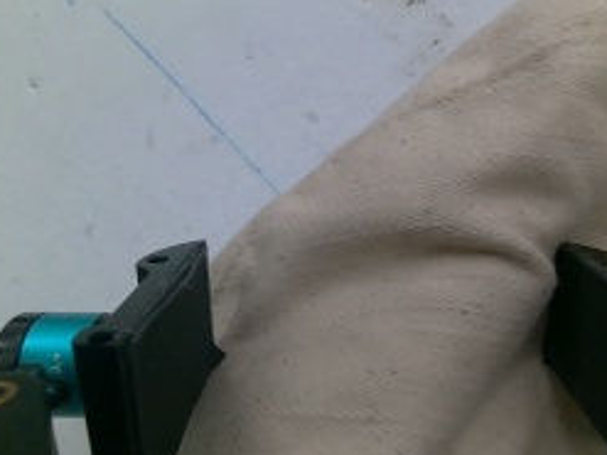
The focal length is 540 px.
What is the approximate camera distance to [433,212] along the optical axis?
91mm

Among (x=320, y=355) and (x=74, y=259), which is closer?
(x=320, y=355)

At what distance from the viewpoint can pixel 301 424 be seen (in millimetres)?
87

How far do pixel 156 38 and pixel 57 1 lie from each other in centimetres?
4.7

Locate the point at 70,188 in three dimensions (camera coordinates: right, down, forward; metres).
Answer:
(-0.067, -0.011, 0.158)

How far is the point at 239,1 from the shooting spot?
0.533 ft

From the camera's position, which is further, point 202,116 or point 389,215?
point 202,116

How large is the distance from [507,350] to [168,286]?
0.187 ft

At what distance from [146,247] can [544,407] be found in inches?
4.04

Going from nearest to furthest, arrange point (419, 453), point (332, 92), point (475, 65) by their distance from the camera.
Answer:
point (419, 453) < point (475, 65) < point (332, 92)

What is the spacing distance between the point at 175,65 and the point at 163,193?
0.04 metres

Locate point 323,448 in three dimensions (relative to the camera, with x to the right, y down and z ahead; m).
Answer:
(0.003, 0.035, 0.084)

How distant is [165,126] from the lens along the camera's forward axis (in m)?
0.15

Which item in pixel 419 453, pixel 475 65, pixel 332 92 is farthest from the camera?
pixel 332 92

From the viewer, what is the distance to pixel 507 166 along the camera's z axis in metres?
0.09

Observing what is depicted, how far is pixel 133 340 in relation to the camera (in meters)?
0.07

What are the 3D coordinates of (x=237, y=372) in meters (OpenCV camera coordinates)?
(-0.012, 0.026, 0.096)

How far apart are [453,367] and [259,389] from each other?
3.4 centimetres

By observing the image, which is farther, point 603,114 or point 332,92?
point 332,92

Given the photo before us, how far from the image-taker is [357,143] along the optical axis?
0.10 m

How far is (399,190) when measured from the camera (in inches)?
3.67

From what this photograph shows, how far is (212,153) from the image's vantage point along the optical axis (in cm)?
14.7

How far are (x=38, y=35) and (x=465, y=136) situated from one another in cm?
15.5
